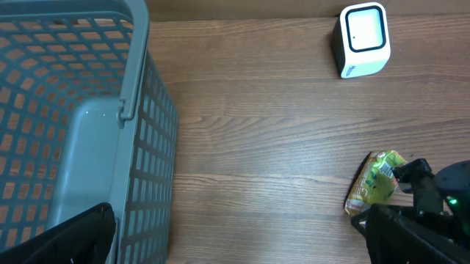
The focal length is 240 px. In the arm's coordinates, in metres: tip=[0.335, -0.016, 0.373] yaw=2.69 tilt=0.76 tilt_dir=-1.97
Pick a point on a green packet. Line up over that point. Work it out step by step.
Green packet: pixel (374, 187)
Going straight down, the gripper lands at: (245, 208)
Offset right in the picture ≈ 0.232 m
Offset up in the picture ≈ 0.037 m
Picture right, in the arm's axes = (cos(yaw), sin(yaw)) = (cos(2.69), sin(2.69)) = (-0.900, 0.436)
Picture up, in the arm's axes = (-sin(yaw), cos(yaw)) = (-0.436, -0.900)
Move = offset right × picture right + offset up × picture up = 0.232 × (-0.900, 0.436) + 0.037 × (-0.436, -0.900) = (-0.225, 0.068) m
Target = tip + move = (0.335, -0.016) + (-0.225, 0.068) = (0.110, 0.052) m
Length of the move = √((-0.225)² + 0.068²) = 0.235 m
Lined up to begin with (within 0.02 m)? 0.235 ≥ 0.02, so no
